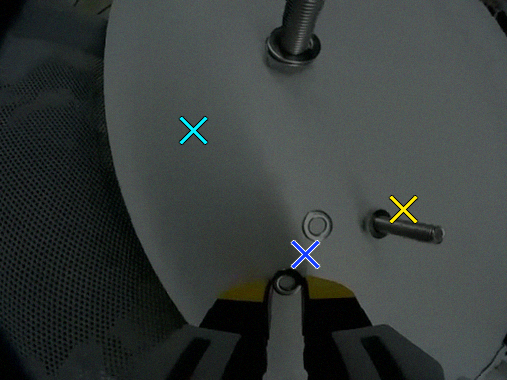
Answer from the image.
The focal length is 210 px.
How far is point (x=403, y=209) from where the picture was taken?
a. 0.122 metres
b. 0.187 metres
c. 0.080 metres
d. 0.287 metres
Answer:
a. 0.122 metres
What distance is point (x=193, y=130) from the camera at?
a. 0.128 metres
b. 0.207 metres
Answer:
a. 0.128 metres
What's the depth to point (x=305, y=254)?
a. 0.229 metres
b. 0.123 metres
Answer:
b. 0.123 metres
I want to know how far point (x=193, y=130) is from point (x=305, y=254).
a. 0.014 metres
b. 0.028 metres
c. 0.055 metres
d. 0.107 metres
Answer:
d. 0.107 metres
